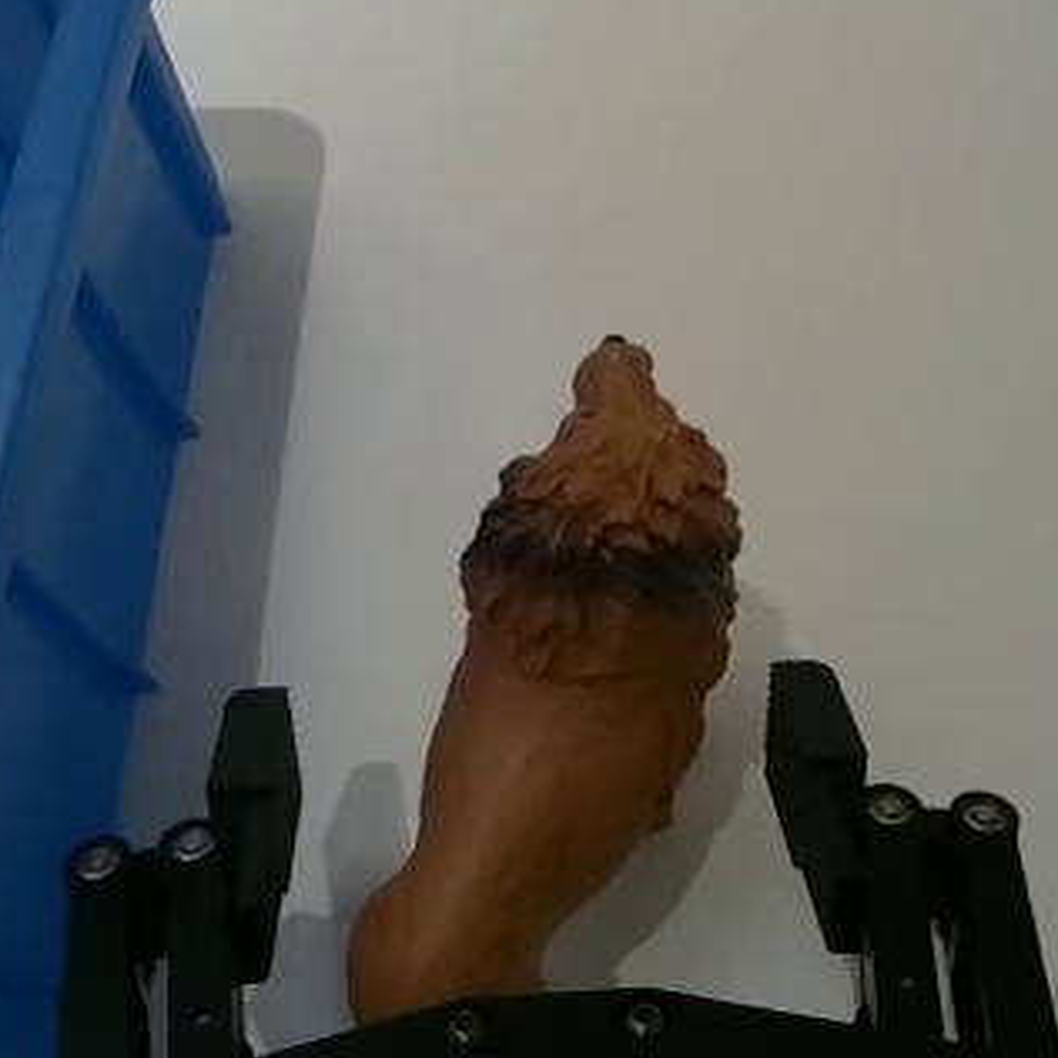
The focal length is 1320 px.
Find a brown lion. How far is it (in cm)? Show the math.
Location: (567, 708)
Edge pixels: (453, 670), (701, 742)
Span in pixels = √((701 - 453)² + (742 - 670)²) = 258 px
Physical span ≈ 3.1 cm
Depth = focal length · physical span / span in pixels = 1320 · 3.1 / 258 = 15.9 cm
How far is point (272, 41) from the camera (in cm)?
29.1
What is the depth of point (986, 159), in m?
0.253
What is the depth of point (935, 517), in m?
0.215
